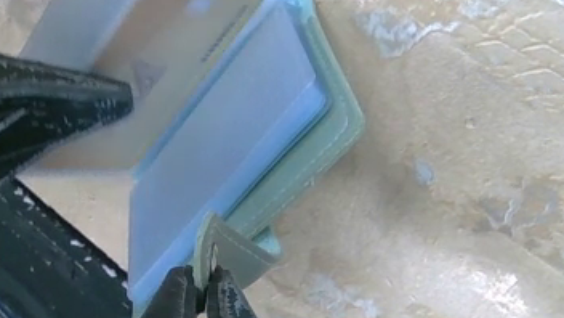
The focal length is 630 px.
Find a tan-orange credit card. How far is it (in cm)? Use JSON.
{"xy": [191, 12], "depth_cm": 21.4}
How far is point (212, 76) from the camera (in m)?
0.223
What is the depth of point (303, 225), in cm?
23.1
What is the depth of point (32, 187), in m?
0.295
